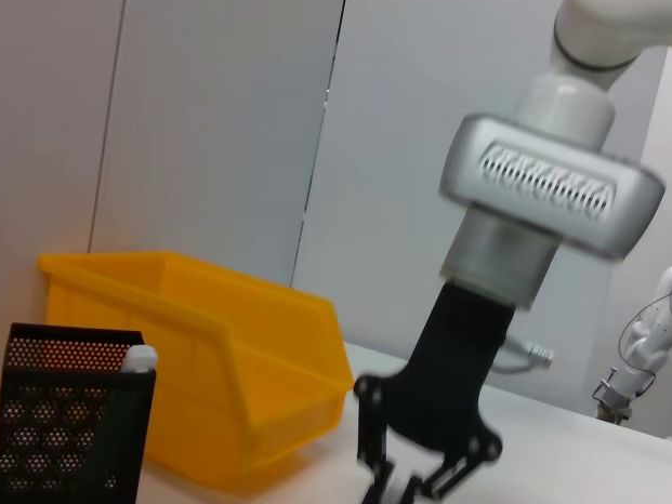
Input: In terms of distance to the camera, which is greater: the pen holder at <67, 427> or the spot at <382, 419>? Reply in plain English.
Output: Between the spot at <382, 419> and the pen holder at <67, 427>, the one that lies farther from the camera is the spot at <382, 419>.
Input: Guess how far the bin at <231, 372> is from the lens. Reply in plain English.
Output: The bin at <231, 372> appears at a camera distance of 42.0 centimetres.
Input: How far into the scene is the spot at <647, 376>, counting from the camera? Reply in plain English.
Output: Relative to the camera, the spot at <647, 376> sits at a depth of 193.1 centimetres.
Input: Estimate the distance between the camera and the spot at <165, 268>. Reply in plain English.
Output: The camera depth at the spot at <165, 268> is 61.4 centimetres.
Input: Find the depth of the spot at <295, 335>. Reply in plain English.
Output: By my estimate, the spot at <295, 335> is 54.7 centimetres from the camera.
